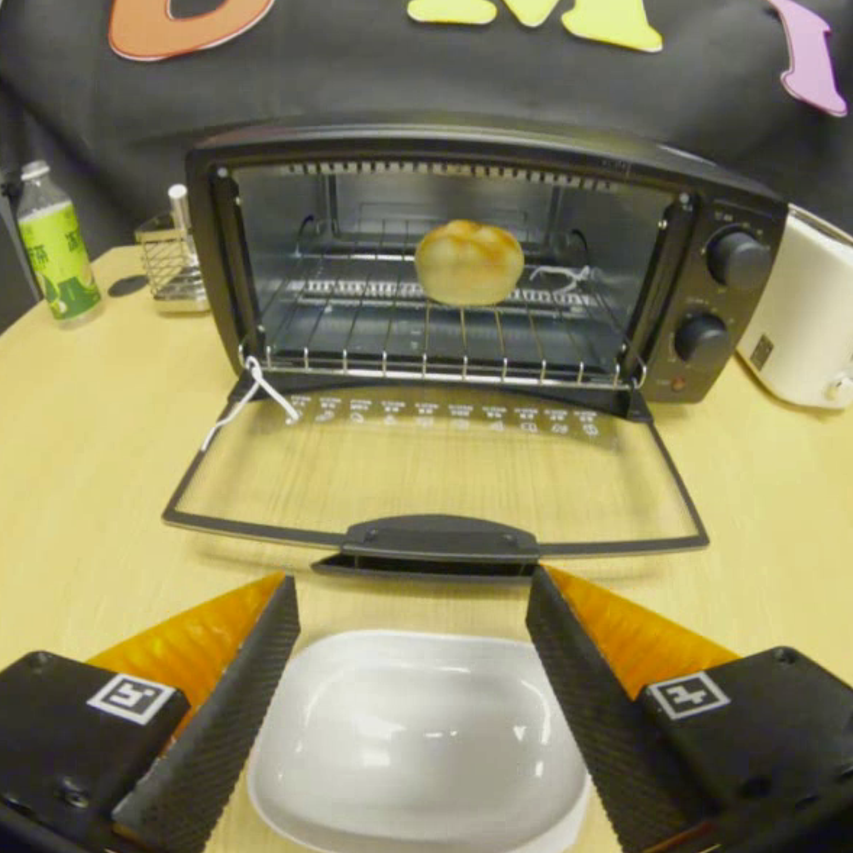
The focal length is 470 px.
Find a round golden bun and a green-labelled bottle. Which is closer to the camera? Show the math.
Round golden bun: pixel (468, 261), depth ≈ 26.8 cm
Green-labelled bottle: pixel (54, 244), depth ≈ 32.2 cm
Depths: 26.8 < 32.2
Closer: round golden bun
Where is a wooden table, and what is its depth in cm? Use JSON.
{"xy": [23, 510], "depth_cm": 22.5}
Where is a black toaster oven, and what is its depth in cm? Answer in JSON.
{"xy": [704, 291], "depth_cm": 22.7}
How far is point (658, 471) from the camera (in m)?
0.271
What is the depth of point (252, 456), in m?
0.271
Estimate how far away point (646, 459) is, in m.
0.279
